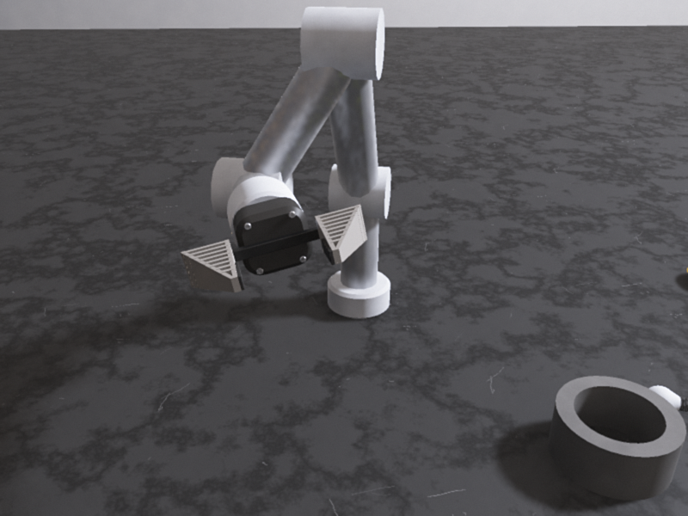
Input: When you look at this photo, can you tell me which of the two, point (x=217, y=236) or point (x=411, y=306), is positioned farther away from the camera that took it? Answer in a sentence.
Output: Point (x=217, y=236) is the more distant one.
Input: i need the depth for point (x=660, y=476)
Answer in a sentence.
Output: Point (x=660, y=476) sits about 524 millimeters away.
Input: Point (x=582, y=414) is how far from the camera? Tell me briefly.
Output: 602 millimeters.
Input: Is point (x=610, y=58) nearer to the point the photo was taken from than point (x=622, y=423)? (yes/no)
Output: No
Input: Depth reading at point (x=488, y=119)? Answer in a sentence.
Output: I'd estimate 1676 millimeters.
